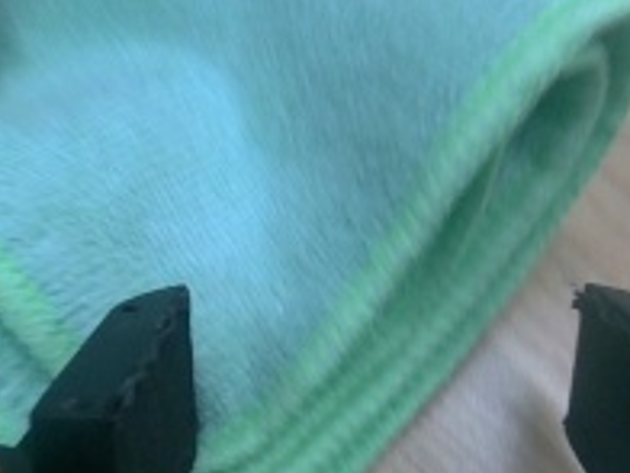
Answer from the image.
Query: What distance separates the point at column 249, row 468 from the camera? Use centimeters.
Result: 9.7
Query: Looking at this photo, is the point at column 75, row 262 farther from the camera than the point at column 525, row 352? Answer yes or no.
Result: No
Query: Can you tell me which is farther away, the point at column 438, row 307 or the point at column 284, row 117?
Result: point at column 284, row 117
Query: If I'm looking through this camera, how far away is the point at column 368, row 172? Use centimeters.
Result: 9.3
